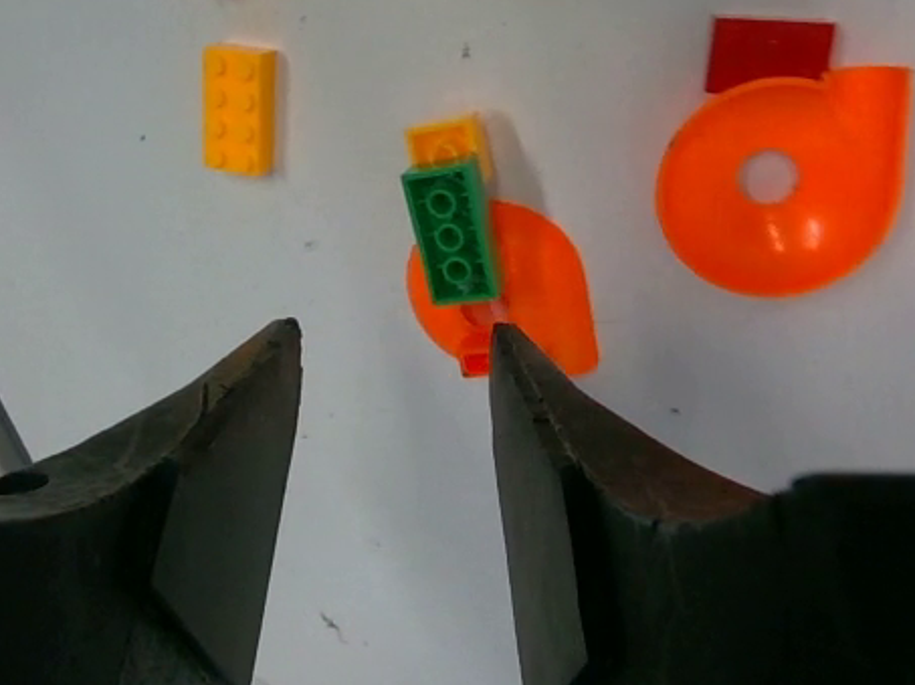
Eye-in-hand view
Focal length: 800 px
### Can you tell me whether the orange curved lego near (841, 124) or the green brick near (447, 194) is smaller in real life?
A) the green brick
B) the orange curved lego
A)

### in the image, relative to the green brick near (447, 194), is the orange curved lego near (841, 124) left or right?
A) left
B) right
B)

